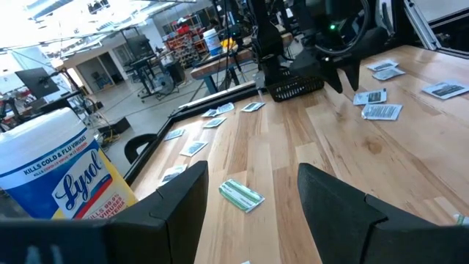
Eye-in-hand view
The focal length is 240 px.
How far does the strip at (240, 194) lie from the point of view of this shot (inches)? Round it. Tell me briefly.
In camera coordinates, the strip at (240, 194) has a depth of 14 inches.
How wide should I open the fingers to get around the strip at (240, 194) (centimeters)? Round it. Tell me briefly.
The strip at (240, 194) is roughly 3 centimeters across.
